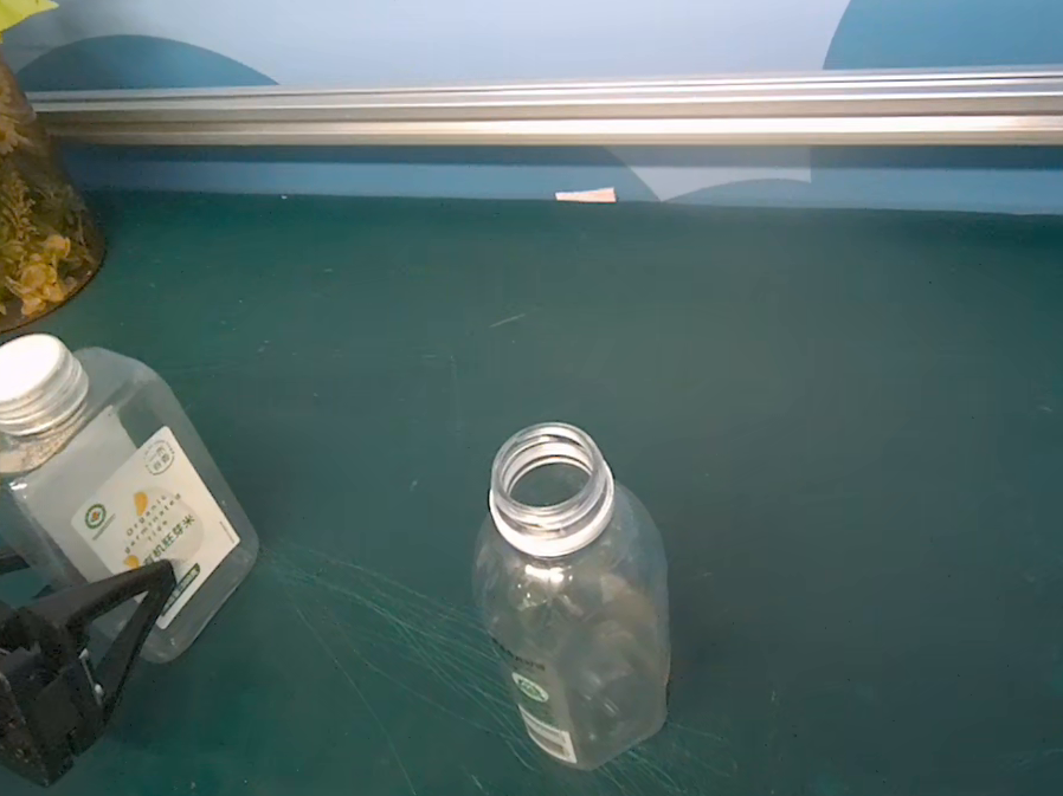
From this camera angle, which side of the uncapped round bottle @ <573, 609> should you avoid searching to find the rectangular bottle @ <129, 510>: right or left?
right

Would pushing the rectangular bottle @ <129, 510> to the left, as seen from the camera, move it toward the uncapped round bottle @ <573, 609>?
no

